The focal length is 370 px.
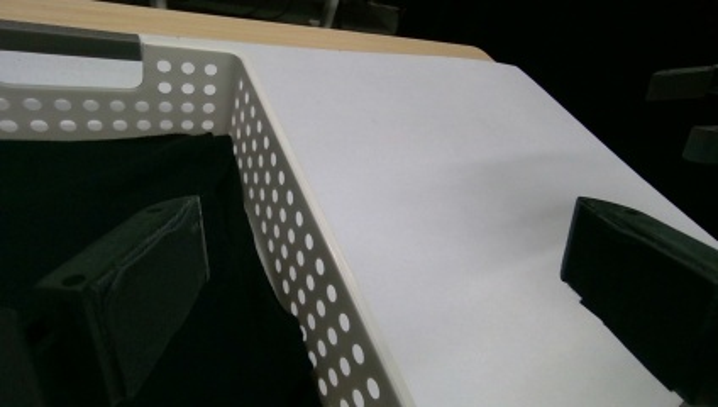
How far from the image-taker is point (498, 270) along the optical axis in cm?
32.6

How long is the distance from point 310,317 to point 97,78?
0.916 ft

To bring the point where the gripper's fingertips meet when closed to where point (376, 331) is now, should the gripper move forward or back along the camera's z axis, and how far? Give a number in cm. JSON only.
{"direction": "forward", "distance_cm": 4.3}

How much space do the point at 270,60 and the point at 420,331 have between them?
1.095 ft

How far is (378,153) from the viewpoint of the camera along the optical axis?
0.376 m

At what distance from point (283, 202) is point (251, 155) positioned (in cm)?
5.9

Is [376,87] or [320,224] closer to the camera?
[320,224]

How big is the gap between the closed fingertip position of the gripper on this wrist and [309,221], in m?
0.085

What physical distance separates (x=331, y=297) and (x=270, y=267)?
0.079m

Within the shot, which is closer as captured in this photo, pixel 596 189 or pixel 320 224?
pixel 320 224

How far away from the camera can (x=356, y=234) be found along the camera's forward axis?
297 mm

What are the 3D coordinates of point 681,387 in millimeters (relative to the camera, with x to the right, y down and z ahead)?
(57, 32, 64)

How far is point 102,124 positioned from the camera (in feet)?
0.828

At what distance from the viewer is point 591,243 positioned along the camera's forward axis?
83 mm

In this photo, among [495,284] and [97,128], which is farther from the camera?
[495,284]

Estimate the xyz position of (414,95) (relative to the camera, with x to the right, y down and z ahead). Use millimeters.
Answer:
(72, -140, 480)

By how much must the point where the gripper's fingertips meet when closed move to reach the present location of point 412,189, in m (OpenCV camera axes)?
(0.042, -0.016, 0.247)

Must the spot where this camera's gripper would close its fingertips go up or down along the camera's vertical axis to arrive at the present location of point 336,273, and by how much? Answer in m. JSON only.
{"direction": "down", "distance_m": 0.031}

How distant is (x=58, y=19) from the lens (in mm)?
371

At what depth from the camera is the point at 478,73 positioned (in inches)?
23.79

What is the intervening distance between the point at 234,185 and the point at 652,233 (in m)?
0.245

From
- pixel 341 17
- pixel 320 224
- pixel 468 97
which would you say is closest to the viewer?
pixel 320 224

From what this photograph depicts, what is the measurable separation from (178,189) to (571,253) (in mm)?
230

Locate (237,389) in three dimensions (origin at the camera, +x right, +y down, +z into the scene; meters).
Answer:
(-0.060, 0.092, 0.182)

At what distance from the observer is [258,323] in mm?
206

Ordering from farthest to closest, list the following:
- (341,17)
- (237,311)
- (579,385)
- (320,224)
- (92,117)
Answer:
1. (341,17)
2. (579,385)
3. (92,117)
4. (237,311)
5. (320,224)

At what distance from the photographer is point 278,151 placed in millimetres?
214
